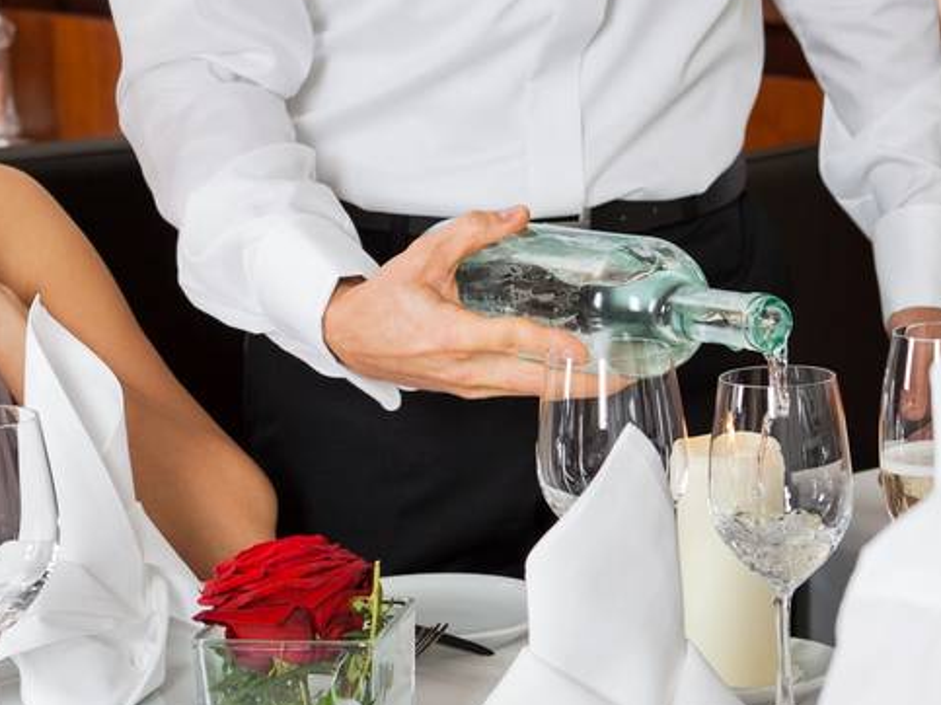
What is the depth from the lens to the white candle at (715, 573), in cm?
176.2
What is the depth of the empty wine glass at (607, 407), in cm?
169.0
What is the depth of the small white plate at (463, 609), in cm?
198.0
